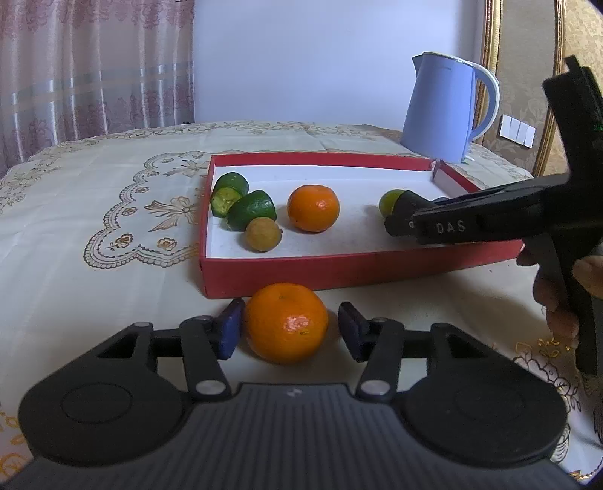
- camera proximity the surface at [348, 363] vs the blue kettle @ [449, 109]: surface at [348, 363]
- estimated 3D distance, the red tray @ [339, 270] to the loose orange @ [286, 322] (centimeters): 7
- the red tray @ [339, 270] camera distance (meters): 0.18
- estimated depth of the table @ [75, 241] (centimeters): 20
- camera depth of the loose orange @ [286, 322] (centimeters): 12
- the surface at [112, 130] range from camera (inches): 30
